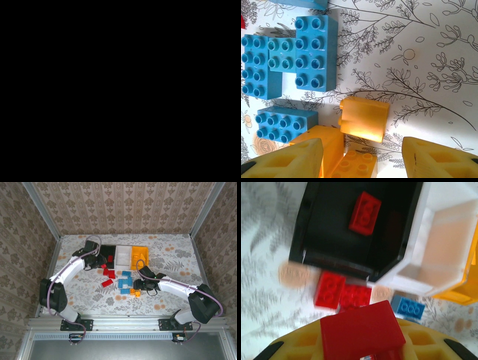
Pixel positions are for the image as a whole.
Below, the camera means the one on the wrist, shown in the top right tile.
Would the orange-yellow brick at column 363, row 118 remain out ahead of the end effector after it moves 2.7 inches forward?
no
